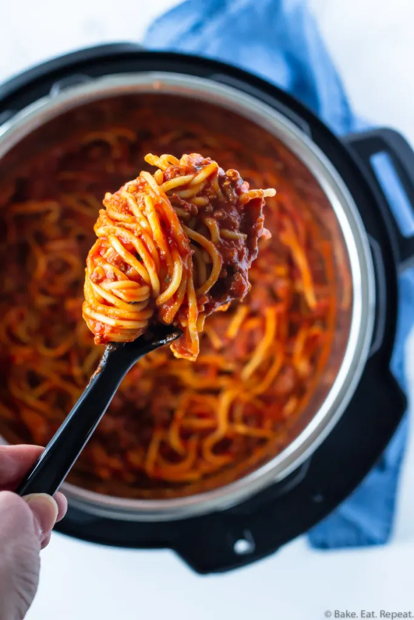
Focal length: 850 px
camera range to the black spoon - 0.376 meters
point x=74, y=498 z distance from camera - 0.493 meters
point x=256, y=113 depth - 0.497 meters
